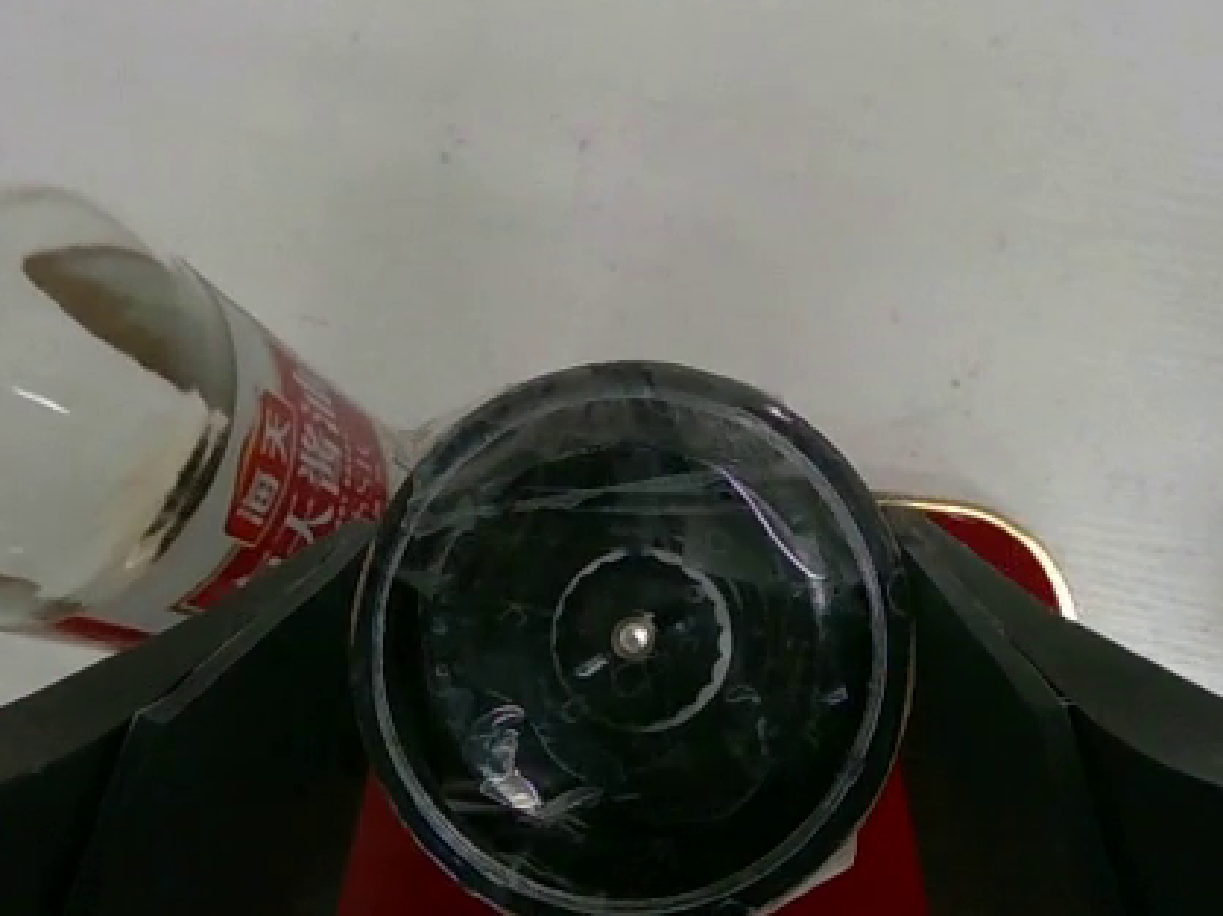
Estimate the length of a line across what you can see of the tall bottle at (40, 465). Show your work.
True size ~ 6.2 cm
Endpoints: (15, 624), (83, 200)
Size in pixels = sqrt((83 - 15)**2 + (624 - 200)**2) = 429 px
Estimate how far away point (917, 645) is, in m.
0.123
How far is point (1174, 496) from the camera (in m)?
0.301
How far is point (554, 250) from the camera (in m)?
0.348
